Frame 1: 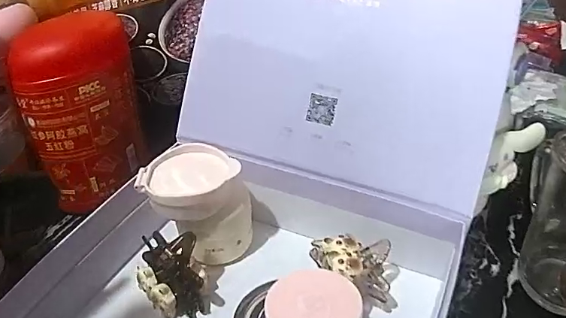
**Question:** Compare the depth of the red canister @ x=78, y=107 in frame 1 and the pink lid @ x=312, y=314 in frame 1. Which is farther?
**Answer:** the red canister

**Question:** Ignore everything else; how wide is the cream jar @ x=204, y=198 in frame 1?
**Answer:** ~0.052 meters

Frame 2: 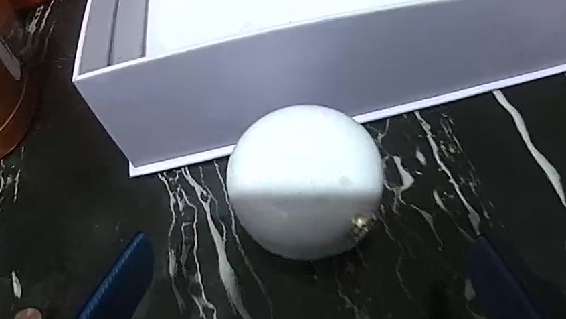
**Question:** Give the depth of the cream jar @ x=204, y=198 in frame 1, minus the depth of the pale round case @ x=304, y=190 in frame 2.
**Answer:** 0.155 meters

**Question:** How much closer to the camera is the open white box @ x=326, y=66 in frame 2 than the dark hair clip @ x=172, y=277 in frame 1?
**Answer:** 0.135 meters

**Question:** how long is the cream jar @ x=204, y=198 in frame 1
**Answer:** ~0.086 meters

